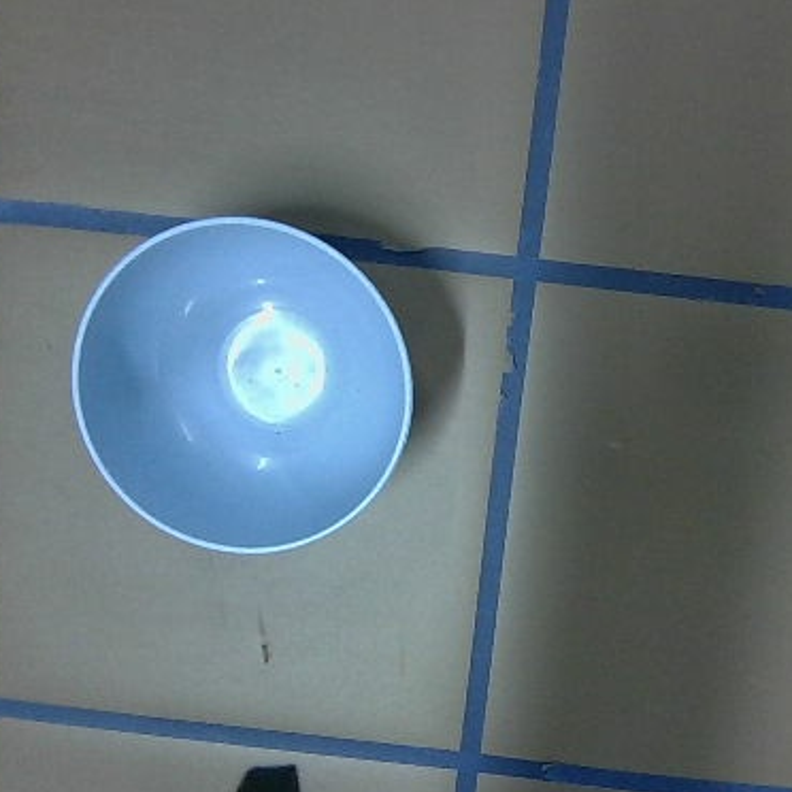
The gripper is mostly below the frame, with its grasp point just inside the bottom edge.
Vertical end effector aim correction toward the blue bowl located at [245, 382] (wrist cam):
up
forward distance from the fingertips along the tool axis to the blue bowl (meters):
0.283
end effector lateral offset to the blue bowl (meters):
left by 0.136
